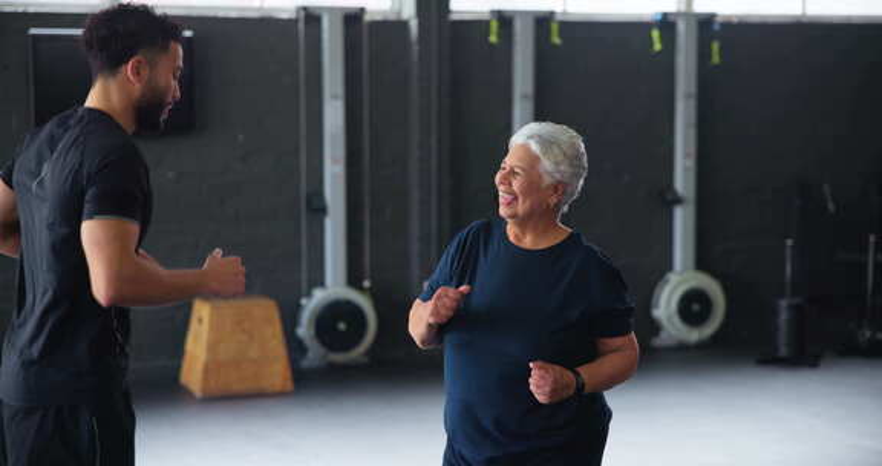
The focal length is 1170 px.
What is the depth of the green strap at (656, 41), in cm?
753.5
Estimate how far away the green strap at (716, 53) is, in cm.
767.4
